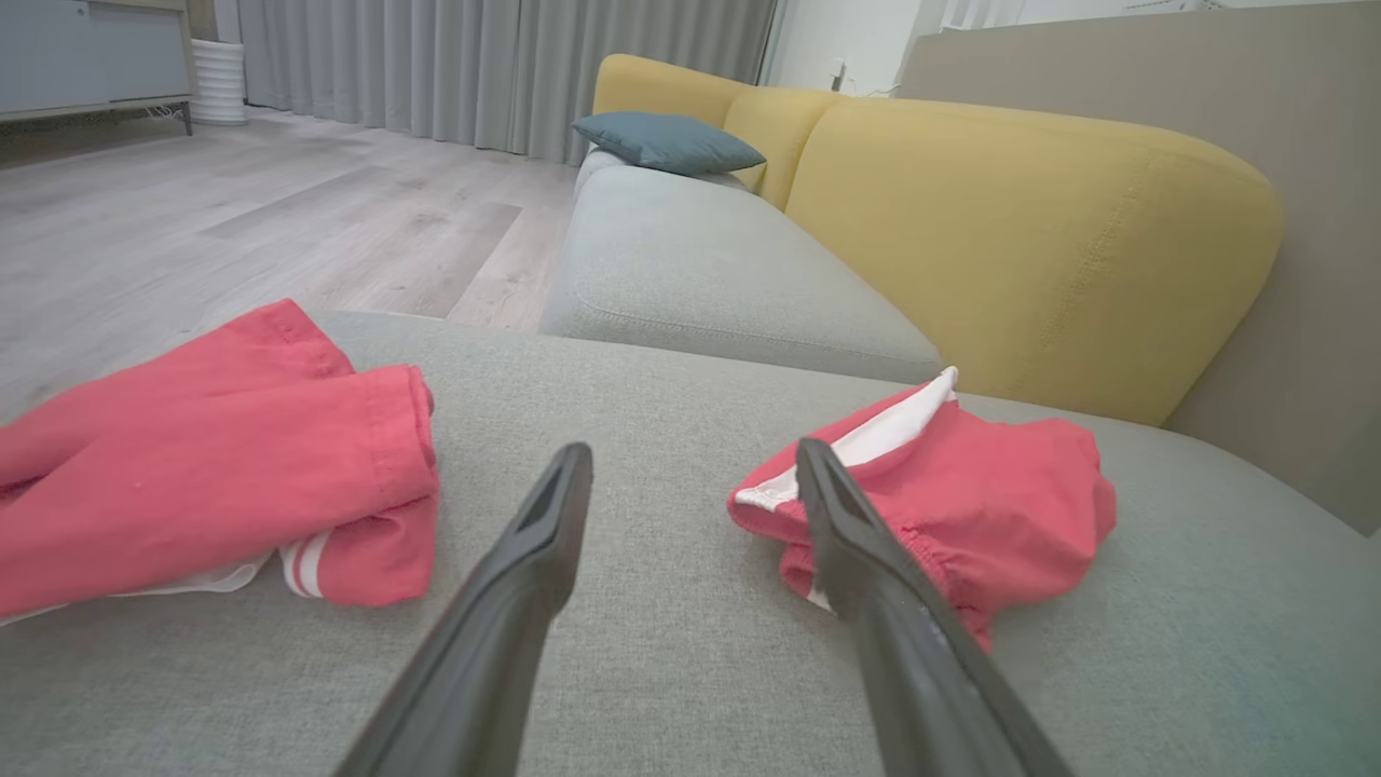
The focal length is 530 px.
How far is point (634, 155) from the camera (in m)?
1.57
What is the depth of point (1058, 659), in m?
0.25
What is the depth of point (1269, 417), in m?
0.65
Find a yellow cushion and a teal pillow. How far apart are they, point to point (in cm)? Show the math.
Yellow cushion: pixel (1062, 239), depth ≈ 64.1 cm
Teal pillow: pixel (659, 141), depth ≈ 157.7 cm
Difference across the image ≈ 81.7 cm
Depth difference = 157.7 - 64.1 = 93.6 cm
Distance = √(difference across the image² + depth difference²) = √(81.7² + 93.6²) = 124.2 cm
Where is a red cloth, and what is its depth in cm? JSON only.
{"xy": [232, 451], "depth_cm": 18.3}
